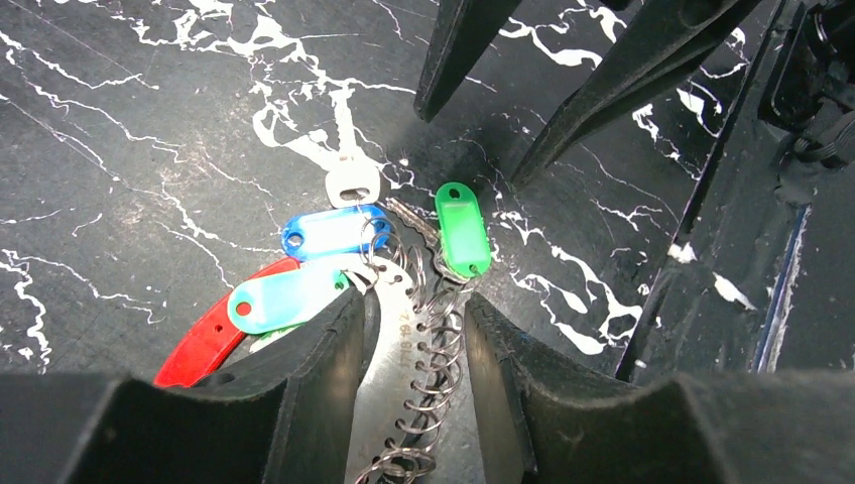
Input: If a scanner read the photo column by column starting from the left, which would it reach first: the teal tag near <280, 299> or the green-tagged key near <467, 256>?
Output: The teal tag.
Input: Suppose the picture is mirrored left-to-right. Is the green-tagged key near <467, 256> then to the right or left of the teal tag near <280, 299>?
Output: Left.
